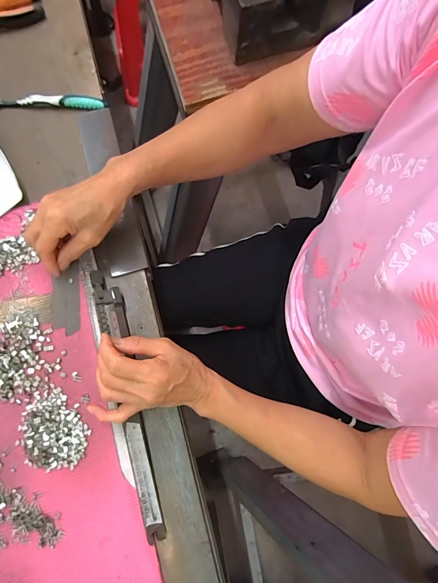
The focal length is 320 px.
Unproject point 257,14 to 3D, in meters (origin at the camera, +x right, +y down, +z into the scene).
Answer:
(0.045, -0.373, 0.505)

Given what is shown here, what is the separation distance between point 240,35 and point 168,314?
1.384 ft

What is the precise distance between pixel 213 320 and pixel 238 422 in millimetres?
248

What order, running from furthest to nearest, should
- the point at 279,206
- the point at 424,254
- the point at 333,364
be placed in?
1. the point at 279,206
2. the point at 333,364
3. the point at 424,254

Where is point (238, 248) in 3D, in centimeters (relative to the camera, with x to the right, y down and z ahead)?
(2.6, -6.7, 58.2)

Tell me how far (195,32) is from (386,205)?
483 mm

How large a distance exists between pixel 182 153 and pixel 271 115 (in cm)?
10.8

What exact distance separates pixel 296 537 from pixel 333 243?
544mm

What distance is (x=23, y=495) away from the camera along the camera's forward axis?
0.995 ft

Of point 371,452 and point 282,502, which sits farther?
point 282,502

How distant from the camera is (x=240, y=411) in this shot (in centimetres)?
34.4

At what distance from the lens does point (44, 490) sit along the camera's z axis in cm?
30.8

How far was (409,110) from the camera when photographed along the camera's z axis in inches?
10.98

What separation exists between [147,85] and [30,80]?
36.5cm

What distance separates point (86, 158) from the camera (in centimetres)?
44.2

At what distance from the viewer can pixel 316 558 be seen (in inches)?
19.54

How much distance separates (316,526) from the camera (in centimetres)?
60.5

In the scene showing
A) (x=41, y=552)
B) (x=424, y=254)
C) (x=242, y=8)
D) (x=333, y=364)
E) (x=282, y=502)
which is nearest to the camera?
(x=424, y=254)

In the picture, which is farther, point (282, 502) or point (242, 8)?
point (282, 502)

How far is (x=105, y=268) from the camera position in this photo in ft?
1.344

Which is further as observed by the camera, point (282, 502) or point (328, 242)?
point (282, 502)

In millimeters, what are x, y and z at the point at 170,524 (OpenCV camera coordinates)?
(-55, 262, 319)

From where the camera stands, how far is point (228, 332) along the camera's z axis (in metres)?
0.631
